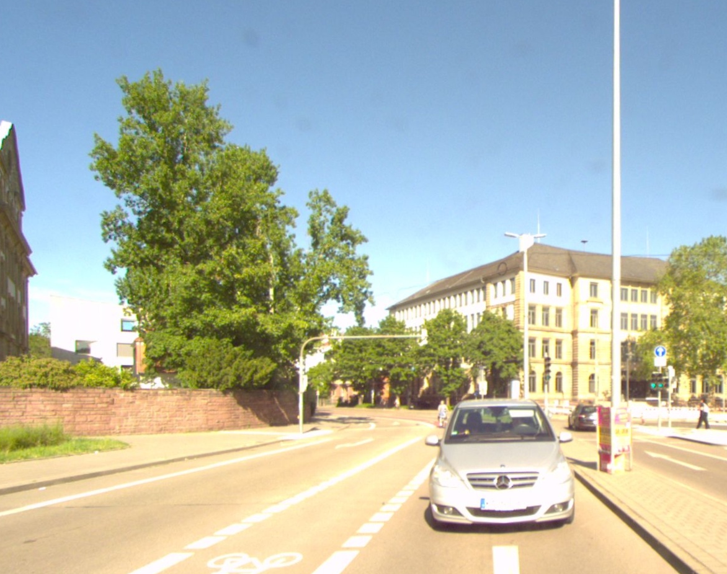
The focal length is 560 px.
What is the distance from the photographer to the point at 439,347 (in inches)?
3048

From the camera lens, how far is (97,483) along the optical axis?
1416cm

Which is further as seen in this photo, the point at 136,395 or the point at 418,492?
the point at 136,395

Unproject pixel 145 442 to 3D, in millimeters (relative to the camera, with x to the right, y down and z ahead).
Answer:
(-8400, 6353, 24318)

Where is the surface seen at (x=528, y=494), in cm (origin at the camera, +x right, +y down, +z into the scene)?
(192, 241, 612)

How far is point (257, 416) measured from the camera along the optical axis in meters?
35.5

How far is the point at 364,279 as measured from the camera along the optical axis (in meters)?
40.7

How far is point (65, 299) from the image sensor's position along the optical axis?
8618cm

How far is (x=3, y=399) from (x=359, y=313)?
1844 centimetres

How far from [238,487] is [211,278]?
24.1 meters

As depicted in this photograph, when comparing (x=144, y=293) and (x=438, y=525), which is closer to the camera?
(x=438, y=525)

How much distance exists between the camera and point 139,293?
39568mm

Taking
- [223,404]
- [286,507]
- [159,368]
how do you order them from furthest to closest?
[159,368]
[223,404]
[286,507]

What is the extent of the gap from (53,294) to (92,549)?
86.3 metres

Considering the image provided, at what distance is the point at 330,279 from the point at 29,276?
45.0m

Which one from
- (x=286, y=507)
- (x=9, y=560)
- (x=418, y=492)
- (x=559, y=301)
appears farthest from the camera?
(x=559, y=301)

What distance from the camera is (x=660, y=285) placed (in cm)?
6508

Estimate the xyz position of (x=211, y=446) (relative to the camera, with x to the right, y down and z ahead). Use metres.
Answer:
(-5.59, 6.16, 22.63)

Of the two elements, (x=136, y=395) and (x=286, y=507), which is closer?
(x=286, y=507)

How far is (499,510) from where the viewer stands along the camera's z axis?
6061 millimetres

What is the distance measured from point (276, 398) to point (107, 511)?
27743mm

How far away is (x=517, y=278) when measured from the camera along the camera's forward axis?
7590cm

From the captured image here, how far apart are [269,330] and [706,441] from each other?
2298cm
